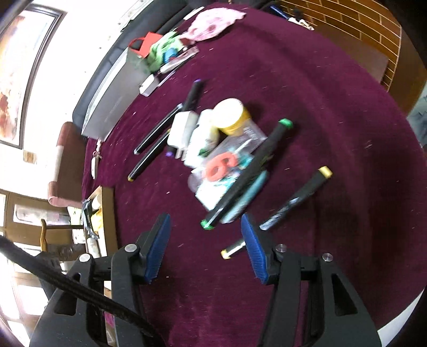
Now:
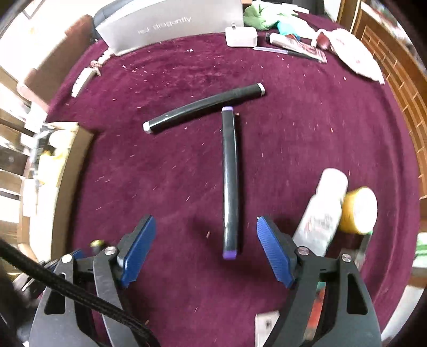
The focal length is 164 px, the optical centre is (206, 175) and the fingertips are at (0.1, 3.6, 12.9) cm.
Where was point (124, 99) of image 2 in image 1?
[119, 161]
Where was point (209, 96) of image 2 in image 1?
[149, 132]
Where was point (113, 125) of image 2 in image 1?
[119, 177]
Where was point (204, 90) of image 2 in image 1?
[146, 130]
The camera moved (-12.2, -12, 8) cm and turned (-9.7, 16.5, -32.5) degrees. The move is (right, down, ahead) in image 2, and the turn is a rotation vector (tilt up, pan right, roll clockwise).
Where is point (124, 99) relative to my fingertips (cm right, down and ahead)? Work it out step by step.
Same point in image 1: (119, 161)
Lens distortion: noticeable, but triangulation still works here
Corrected for the turn = (119, 161) rotated by (9.7, -16.5, 32.5) degrees = (78, 53)
Shift in x = 78 − 124 = -46 px
Pixels from centre = 78 − 206 = -128 px
Depth = (focal length × move right − pixels from centre × move ahead) / shift = (164 × (-12.2) − (-128) × 8) / (-46) = (-2000.8 − (-1024)) / (-46) = -976.8 / (-46) = 21.2 cm
Right of the camera ≈ -12.7 cm
Down from the camera ≈ -11.9 cm
From the fingertips = (right, down, depth) − fingertips = (-12.7, -11.9, 21.2) − (0.1, 3.6, 12.9) = (-12.8, -15.5, 8.3) cm
If I closed now, would that point be between the fingertips? no
